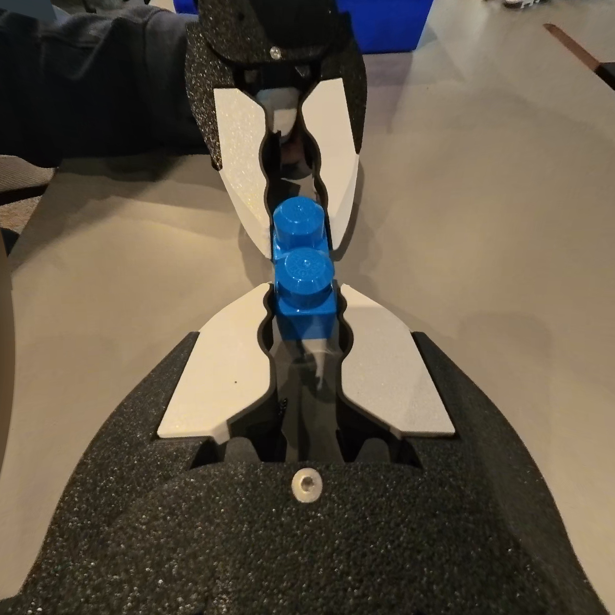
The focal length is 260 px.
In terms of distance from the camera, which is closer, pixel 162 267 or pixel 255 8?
pixel 255 8

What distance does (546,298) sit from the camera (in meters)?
0.175

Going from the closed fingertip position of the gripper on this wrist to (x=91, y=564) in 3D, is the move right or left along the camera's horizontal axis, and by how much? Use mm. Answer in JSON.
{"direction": "left", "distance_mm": 32}

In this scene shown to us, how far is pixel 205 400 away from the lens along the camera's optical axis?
0.068 meters

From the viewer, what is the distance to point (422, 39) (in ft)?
1.151

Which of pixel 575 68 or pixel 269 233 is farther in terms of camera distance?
pixel 575 68

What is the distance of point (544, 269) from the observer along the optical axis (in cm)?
18.5

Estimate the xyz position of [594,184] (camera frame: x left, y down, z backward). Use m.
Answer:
(-0.249, -0.106, -0.224)

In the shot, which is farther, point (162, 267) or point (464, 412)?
point (162, 267)

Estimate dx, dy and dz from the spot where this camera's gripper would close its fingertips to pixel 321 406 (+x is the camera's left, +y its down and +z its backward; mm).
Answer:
(-8, 65, -2)

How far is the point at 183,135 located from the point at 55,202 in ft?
0.391

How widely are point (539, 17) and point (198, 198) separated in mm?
574

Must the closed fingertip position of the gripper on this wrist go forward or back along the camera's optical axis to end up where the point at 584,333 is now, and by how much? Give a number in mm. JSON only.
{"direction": "forward", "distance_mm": 20}

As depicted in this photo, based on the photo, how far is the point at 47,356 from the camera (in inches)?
6.15

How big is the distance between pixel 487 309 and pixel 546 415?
0.066 m

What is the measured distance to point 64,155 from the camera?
234 millimetres

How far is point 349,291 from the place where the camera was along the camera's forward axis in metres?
0.116

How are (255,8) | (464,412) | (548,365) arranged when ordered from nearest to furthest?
(464,412) < (255,8) < (548,365)

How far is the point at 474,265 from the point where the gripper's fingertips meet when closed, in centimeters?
13.1

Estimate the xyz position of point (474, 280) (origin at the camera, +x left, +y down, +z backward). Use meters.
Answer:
(-0.117, -0.019, -0.181)

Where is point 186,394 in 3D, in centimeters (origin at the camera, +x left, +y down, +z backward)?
(3.3, 2.4, -7.0)

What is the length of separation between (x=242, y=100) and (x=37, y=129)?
199mm

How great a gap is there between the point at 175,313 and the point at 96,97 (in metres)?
0.184

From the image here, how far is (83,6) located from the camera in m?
1.982

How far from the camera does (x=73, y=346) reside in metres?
0.159

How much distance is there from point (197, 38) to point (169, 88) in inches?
3.44

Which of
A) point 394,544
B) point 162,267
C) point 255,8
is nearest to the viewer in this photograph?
point 394,544
